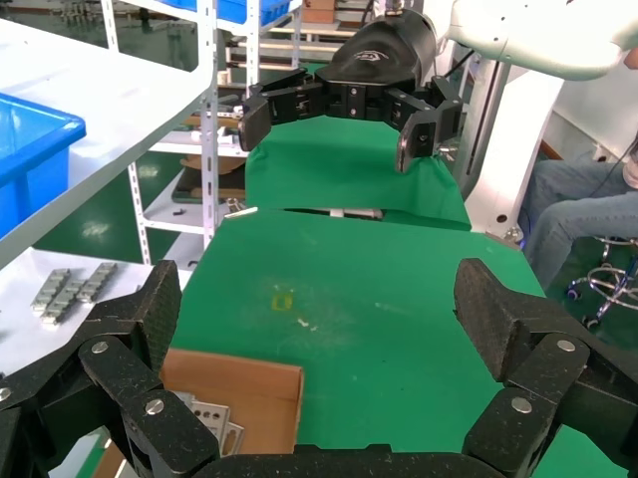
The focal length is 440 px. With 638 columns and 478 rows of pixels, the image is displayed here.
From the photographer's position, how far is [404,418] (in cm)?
53.4

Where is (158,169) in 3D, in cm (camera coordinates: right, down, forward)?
(-111.1, -47.8, 291.7)

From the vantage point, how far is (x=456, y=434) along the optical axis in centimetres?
52.6

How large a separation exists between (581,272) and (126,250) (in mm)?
2437

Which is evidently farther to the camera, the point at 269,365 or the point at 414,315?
the point at 414,315

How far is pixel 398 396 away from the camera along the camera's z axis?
0.562 metres

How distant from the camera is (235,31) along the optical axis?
133.5 centimetres

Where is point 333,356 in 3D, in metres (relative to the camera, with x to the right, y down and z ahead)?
(0.019, 0.164, 0.609)

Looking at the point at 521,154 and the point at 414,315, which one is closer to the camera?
the point at 414,315

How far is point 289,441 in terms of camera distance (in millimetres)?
486

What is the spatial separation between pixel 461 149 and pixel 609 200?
0.616 metres

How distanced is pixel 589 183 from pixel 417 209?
1.117 meters

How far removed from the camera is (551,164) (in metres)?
2.120

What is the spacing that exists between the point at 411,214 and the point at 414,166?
0.516 feet

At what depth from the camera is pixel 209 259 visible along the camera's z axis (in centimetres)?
77.5

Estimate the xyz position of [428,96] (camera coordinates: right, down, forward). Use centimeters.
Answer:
(8.0, -10.6, 32.9)

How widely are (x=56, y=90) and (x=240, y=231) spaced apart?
402mm

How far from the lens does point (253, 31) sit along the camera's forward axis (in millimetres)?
1314

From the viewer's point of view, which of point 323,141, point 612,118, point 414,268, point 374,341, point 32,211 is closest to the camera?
point 32,211

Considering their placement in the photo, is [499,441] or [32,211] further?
[32,211]

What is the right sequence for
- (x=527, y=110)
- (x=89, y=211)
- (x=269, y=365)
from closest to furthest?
(x=269, y=365)
(x=527, y=110)
(x=89, y=211)

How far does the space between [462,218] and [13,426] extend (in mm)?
1438

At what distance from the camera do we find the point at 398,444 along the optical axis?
503mm
